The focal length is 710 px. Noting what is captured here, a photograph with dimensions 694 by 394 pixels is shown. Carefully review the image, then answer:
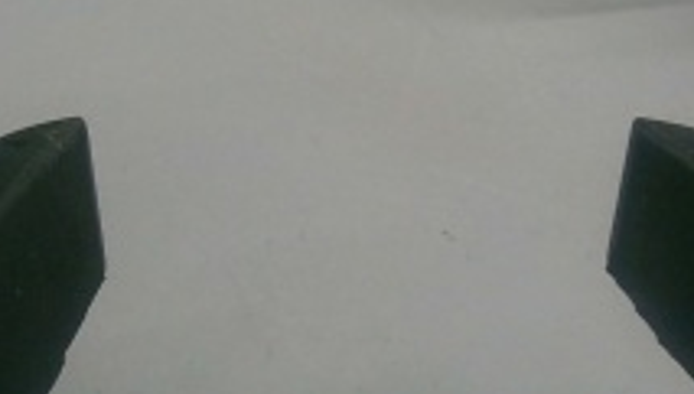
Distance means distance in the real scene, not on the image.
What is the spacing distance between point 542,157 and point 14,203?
193 mm

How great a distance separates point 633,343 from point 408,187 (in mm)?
77

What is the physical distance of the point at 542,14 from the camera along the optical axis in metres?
0.323

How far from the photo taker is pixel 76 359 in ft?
0.520

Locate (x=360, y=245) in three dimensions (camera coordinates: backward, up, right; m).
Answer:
(-0.198, -0.014, 0.003)

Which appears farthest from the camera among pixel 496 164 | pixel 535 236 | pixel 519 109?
pixel 519 109

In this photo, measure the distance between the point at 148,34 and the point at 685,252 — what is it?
0.726 feet

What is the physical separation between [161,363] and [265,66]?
132mm

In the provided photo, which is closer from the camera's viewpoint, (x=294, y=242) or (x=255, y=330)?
(x=255, y=330)

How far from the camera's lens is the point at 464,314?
7.27 inches

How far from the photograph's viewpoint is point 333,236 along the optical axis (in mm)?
200

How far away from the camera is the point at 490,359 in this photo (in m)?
0.175

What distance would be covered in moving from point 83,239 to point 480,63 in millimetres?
213

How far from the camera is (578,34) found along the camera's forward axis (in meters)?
0.313

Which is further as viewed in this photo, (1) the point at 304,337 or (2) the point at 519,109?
(2) the point at 519,109

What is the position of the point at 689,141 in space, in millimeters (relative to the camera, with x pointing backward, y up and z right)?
(-97, 7, 46)

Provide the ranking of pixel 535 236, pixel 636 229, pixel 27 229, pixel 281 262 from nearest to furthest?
pixel 27 229 → pixel 636 229 → pixel 281 262 → pixel 535 236

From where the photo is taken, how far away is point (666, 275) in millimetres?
96

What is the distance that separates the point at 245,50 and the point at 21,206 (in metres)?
0.196

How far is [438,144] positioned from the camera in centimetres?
23.8

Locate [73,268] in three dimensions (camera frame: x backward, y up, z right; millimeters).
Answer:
(-95, -10, -37)

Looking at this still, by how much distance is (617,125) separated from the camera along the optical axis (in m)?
0.263

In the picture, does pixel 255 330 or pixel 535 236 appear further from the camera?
pixel 535 236
